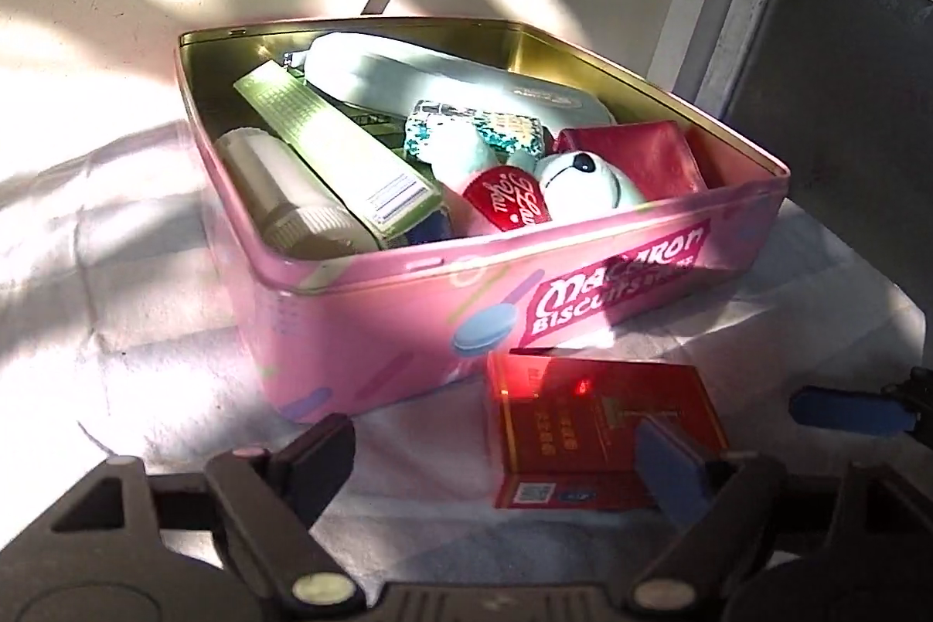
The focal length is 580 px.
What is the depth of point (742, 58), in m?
0.582
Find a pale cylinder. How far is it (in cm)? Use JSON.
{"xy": [277, 195], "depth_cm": 22.1}
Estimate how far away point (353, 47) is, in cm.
36.9
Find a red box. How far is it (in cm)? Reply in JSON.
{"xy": [586, 419], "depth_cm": 19.9}
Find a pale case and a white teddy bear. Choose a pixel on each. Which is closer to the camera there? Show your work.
Pale case: at (423, 76), depth ≈ 35.6 cm
White teddy bear: at (578, 184), depth ≈ 24.3 cm
Compare the depths: 24.3 < 35.6
Closer: white teddy bear
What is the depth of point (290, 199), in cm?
21.9
